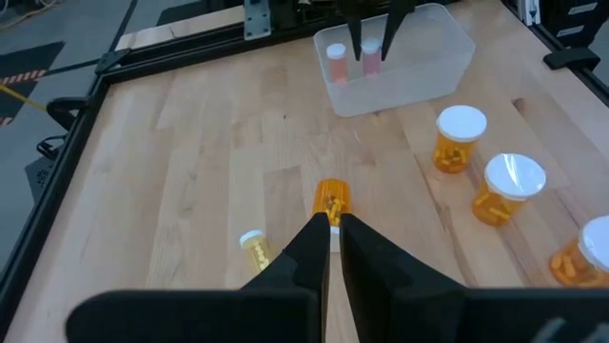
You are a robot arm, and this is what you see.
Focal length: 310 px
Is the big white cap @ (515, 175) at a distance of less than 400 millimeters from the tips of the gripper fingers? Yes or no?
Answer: yes
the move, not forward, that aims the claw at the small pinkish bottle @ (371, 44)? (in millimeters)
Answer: 73 millimeters right / 78 millimeters up
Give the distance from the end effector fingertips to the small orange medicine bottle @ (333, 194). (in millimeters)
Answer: about 218 millimeters
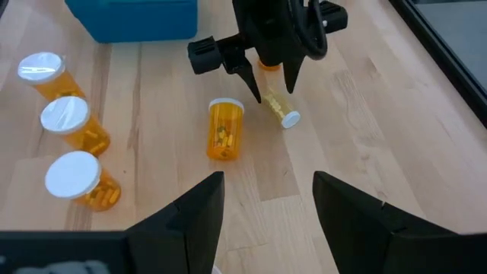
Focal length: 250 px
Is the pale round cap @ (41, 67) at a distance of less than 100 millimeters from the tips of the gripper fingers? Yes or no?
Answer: no
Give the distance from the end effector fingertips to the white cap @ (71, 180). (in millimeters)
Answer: about 199 millimeters
